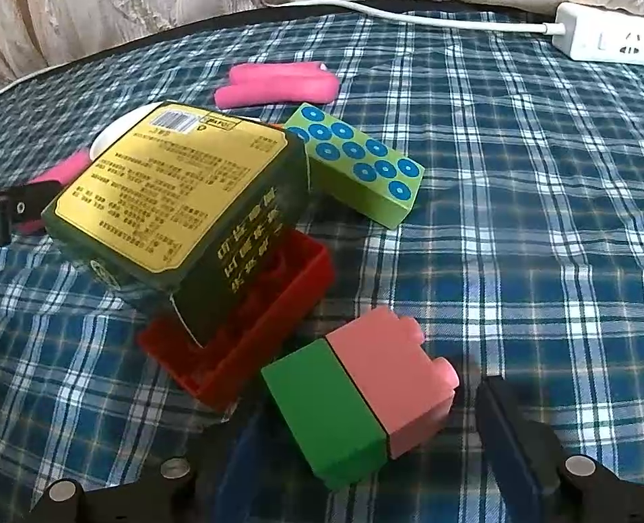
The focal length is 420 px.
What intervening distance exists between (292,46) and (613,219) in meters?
0.281

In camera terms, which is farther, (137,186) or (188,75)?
(188,75)

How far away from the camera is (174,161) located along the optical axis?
0.389ft

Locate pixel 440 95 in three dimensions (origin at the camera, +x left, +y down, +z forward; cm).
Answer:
(-7.0, -10.2, 23.3)

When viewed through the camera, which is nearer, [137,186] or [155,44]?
[137,186]

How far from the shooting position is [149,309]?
0.371 feet

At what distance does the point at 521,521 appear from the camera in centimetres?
6.5

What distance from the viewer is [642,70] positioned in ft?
0.821

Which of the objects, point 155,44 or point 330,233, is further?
point 155,44

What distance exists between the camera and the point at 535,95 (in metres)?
0.223

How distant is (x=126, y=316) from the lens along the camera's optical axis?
0.160 meters

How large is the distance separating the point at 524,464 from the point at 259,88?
241 millimetres

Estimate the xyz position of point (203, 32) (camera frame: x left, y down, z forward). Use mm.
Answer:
(135, -245, 388)

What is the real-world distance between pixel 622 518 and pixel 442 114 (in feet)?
0.706

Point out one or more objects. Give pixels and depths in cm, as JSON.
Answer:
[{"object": "blue-dotted green block", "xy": [358, 165], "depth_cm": 15.8}, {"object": "green-and-pink block", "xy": [358, 410], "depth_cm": 9.3}]

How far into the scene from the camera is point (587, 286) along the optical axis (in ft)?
0.441

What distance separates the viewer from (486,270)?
0.483 feet

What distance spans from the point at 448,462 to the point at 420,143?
15.5cm
